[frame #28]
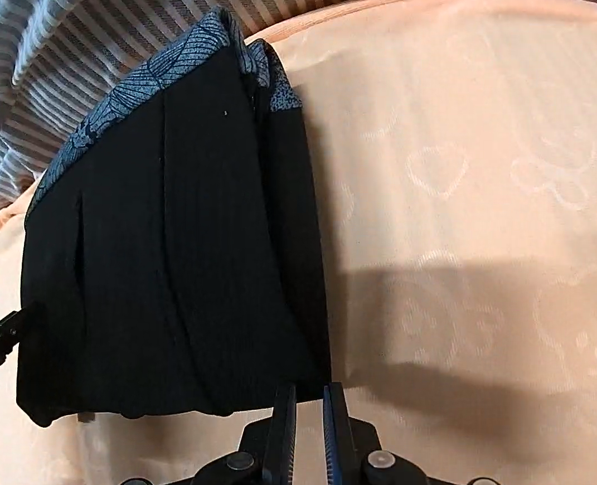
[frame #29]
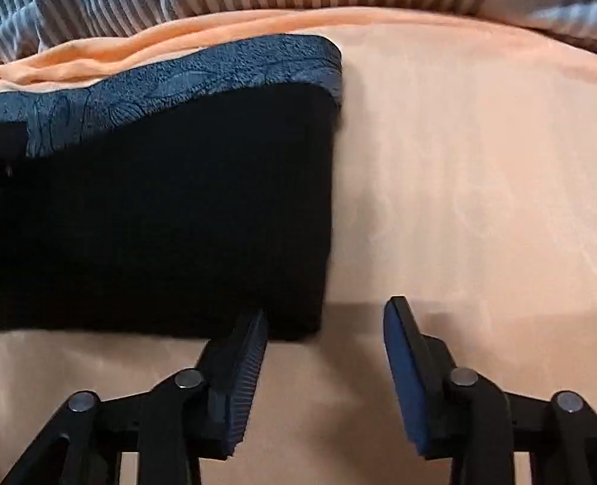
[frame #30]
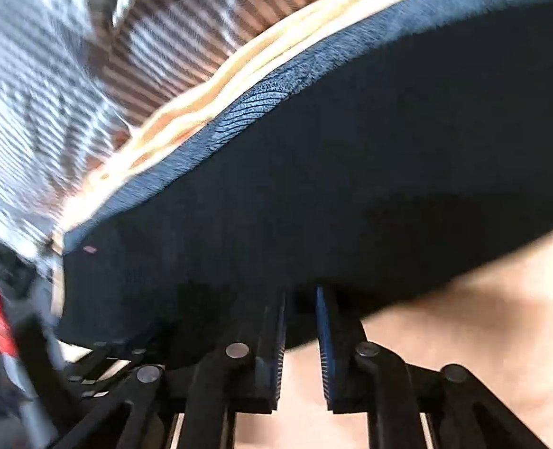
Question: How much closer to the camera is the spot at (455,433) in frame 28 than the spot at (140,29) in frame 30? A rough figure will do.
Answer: 5 centimetres

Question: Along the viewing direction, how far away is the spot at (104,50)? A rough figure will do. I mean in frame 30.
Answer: Approximately 19 centimetres

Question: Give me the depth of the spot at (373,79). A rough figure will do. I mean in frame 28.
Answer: Approximately 19 centimetres

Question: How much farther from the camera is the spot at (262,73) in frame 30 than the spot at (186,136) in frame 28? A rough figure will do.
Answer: 7 centimetres

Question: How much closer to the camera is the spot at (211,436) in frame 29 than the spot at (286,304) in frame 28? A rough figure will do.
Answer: 6 centimetres

